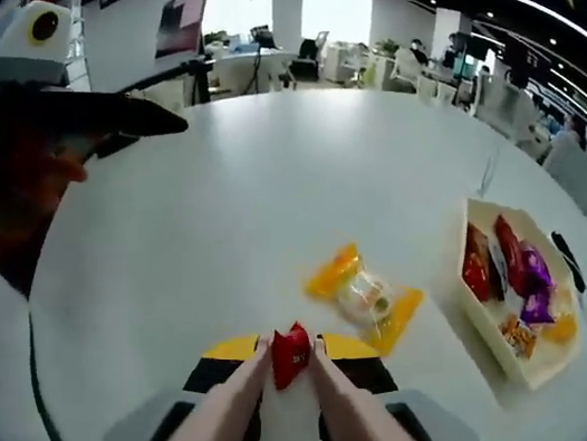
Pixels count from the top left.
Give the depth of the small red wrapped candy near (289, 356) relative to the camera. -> ~112 mm.
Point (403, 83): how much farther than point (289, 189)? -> ~2492 mm.
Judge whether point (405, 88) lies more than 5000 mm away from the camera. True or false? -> False.
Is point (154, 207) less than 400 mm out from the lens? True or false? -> True.
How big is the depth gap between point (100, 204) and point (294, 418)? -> ~123 mm.
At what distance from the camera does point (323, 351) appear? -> ~87 mm.
